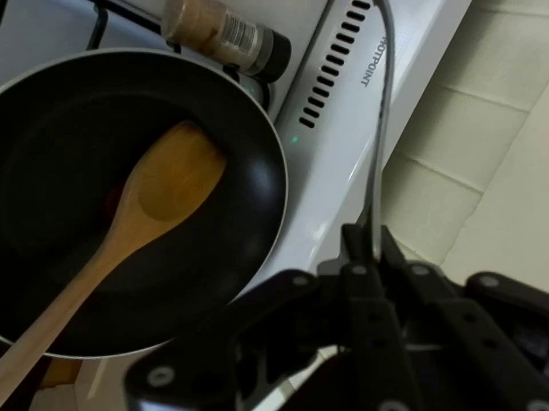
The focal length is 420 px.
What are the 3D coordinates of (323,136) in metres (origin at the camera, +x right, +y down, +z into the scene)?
(0.048, -0.067, 0.407)

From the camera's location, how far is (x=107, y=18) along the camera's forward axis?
0.326 m

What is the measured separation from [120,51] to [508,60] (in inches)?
13.60

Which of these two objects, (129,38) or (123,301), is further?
(123,301)

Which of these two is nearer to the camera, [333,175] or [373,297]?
[373,297]

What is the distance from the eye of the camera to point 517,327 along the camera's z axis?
0.360 feet

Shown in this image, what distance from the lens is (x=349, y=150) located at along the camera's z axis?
1.293 feet

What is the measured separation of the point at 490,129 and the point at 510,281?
1.066 feet

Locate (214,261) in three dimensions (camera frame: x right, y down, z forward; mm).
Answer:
(-61, 57, 428)

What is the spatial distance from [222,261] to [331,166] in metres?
0.146

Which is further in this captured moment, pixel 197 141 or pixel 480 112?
pixel 480 112

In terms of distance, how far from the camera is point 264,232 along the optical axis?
1.379 ft

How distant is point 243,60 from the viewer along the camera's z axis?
1.146 ft

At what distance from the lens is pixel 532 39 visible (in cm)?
37.9

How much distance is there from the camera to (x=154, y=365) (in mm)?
88

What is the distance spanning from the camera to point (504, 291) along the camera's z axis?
0.112 metres

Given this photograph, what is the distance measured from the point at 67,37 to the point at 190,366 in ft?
1.041
